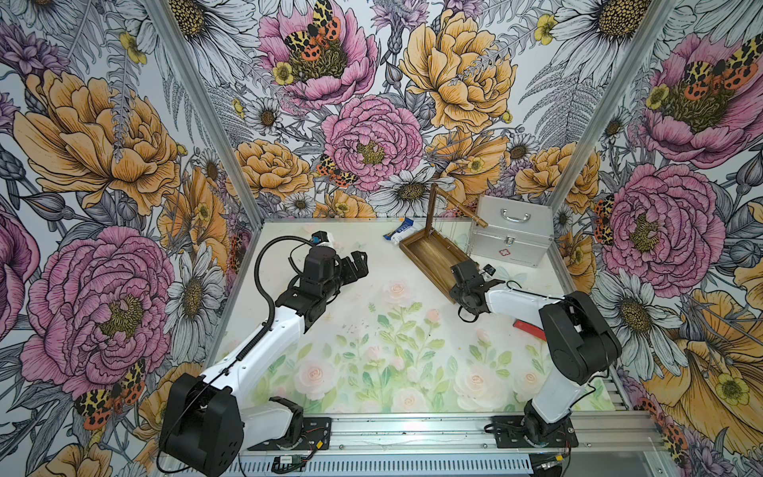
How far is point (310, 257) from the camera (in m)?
0.61
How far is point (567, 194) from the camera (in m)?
1.14
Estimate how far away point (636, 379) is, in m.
0.82
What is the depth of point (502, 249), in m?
1.07
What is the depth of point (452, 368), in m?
0.86
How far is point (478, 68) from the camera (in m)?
0.85
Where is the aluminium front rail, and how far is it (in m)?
(401, 434), 0.769 m
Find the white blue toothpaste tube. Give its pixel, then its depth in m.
(402, 231), 1.158 m
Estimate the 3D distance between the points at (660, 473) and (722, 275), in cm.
48.4
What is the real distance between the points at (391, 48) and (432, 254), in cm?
66.4
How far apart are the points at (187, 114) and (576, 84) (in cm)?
111.5
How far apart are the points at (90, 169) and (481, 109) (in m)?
0.96
